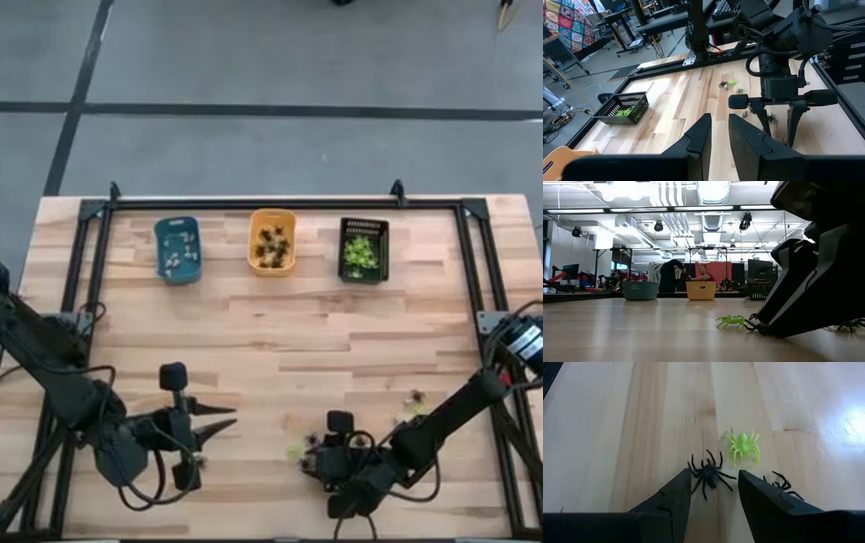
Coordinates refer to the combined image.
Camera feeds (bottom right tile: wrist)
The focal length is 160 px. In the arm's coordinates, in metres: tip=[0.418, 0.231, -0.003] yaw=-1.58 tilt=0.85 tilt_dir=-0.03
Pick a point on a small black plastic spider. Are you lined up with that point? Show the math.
Small black plastic spider: pixel (709, 473)
Going straight down, the gripper lands at: (718, 479)
Error right in the picture ≈ -0.006 m
Error up in the picture ≈ 0.005 m
Picture right, in the arm's axes = (cos(yaw), sin(yaw)) = (cos(-1.58), sin(-1.58)) = (-0.009, -1.000)
Picture up, in the arm's axes = (-sin(yaw), cos(yaw)) = (1.000, -0.009)
Move = error right · picture right + error up · picture up = -0.006 · (-0.009, -1.000) + 0.005 · (1.000, -0.009) = (0.005, 0.006) m
Goal = tip + move = (0.418, 0.231) + (0.005, 0.006) = (0.423, 0.237) m
Distance to move = √(0.005² + 0.006²) = 0.008 m
Lined up (within 0.02 m)? 0.008 < 0.02, so yes
